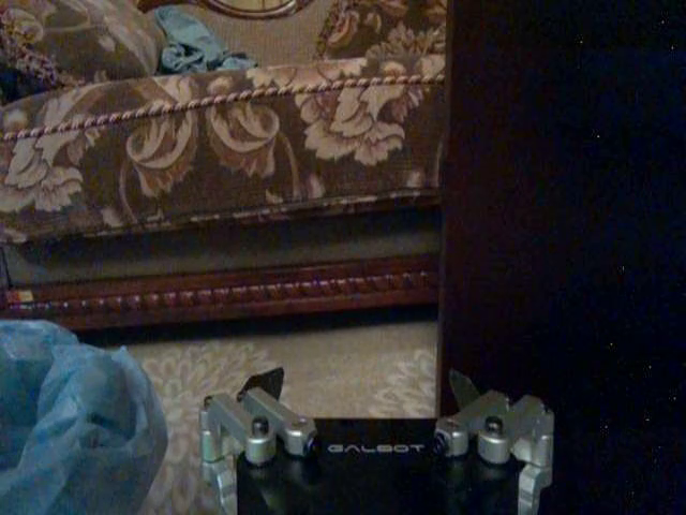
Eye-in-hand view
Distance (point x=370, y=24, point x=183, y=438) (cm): 107
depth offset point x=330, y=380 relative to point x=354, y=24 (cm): -45
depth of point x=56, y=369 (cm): 28
